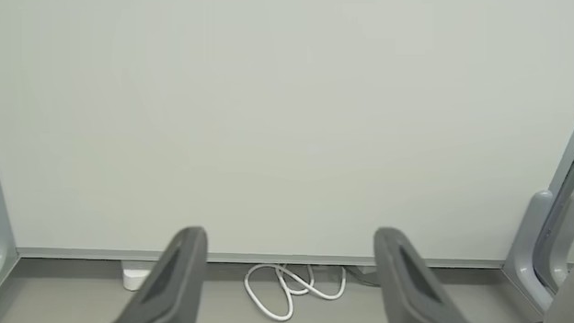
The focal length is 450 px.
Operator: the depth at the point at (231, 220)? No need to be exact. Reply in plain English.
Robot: 776 millimetres from the camera.
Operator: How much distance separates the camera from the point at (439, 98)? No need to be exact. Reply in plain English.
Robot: Maybe 714 millimetres.
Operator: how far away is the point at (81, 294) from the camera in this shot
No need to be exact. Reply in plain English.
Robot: Roughly 783 millimetres.
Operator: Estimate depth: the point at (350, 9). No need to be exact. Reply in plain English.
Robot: 649 millimetres.
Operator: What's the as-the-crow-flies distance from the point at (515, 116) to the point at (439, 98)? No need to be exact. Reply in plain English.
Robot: Looks like 143 millimetres.
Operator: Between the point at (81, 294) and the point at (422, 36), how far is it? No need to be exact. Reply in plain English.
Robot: It comes to 708 millimetres.
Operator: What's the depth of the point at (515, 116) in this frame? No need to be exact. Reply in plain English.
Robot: 738 millimetres.
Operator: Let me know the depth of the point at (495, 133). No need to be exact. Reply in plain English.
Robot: The point at (495, 133) sits about 748 millimetres away.
